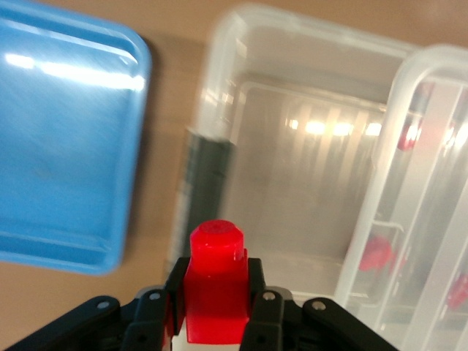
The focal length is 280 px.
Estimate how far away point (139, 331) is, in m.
0.090
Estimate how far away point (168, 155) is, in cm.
39.1
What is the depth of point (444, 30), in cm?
38.1
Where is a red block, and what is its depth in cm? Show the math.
Pixel: (214, 274)
Endpoints: (184, 281), (248, 281)
Apparent span = 248 - 184 = 64 px
Physical span ≈ 3.0 cm
Distance = focal length · physical span / apparent span = 280 · 3.0 / 64 = 13.1 cm
